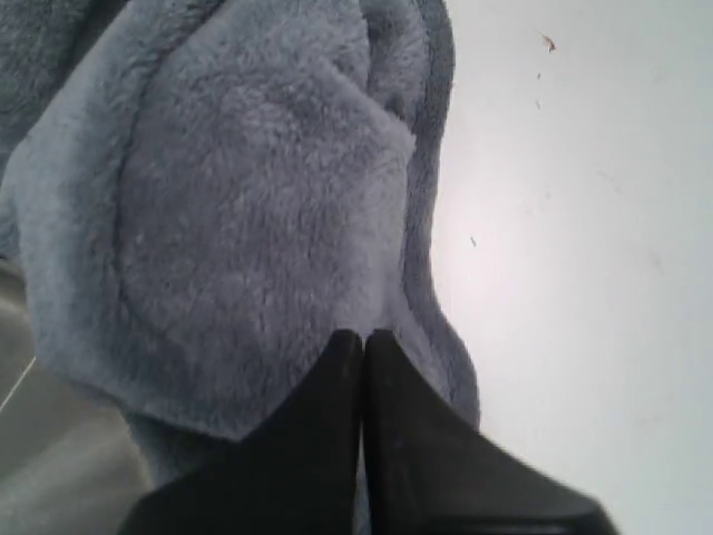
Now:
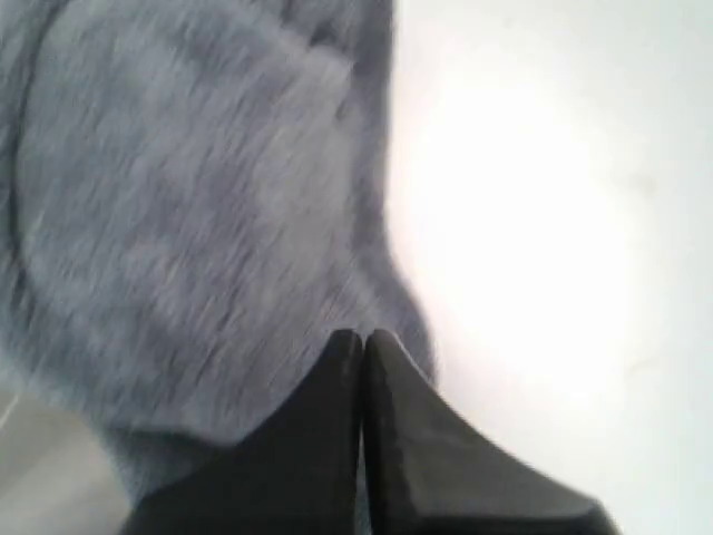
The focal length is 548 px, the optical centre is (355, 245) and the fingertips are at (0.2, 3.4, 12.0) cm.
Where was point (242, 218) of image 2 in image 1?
[335, 257]
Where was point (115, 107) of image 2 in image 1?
[222, 146]
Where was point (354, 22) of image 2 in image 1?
[417, 98]
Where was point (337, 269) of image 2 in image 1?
[393, 305]
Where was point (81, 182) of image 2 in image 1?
[185, 208]
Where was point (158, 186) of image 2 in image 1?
[262, 219]
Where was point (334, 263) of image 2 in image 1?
[390, 300]
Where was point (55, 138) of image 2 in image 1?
[161, 166]
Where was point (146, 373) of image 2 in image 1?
[241, 391]
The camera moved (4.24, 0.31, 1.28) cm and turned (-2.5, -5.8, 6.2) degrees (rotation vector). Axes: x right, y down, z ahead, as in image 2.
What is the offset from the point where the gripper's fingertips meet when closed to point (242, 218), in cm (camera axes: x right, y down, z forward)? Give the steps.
In image 1: (335, 257)
Lens distortion: small
With the camera's turn undone = (335, 257) rotated by (2.5, 5.8, -6.2) degrees = (391, 232)
Parallax in x = 391 - 242 = 149 px
Pixels from centre = 391 - 355 = 36 px
Depth = (focal length * move right - pixels from centre * move ahead) / parallax = (548 * 4.24 - 36 * 1.28) / 149 = (2323.52 - 46.08) / 149 = 2277.44 / 149 = 15.3 cm
Right of the camera = (x - centre x) * depth / focal length = (242 - 355) * 15.3 / 548 = -3.2 cm
Down from the camera = (y - centre y) * depth / focal length = (218 - 245) * 15.3 / 548 = -0.8 cm
From the fingertips = (right, down, depth) - fingertips = (-3.2, -0.8, 15.3) - (0.2, 3.4, 12.0) = (-3.4, -4.2, 3.3) cm
Between the fingers? no
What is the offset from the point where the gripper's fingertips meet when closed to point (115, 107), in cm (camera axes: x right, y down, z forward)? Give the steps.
In image 1: (222, 146)
Lens distortion: small
With the camera's turn undone = (222, 146) rotated by (2.5, 5.8, -6.2) degrees = (268, 135)
Parallax in x = 268 - 115 = 153 px
Pixels from centre = 268 - 355 = -87 px
Depth = (focal length * move right - pixels from centre * move ahead) / parallax = (548 * 4.24 - (-87) * 1.28) / 153 = (2323.52 - (-111.36)) / 153 = 2434.88 / 153 = 15.9 cm
Right of the camera = (x - centre x) * depth / focal length = (115 - 355) * 15.9 / 548 = -7.0 cm
Down from the camera = (y - centre y) * depth / focal length = (107 - 245) * 15.9 / 548 = -4.0 cm
From the fingertips = (right, down, depth) - fingertips = (-7.0, -4.0, 15.9) - (0.2, 3.4, 12.0) = (-7.2, -7.4, 3.9) cm
Between the fingers? no
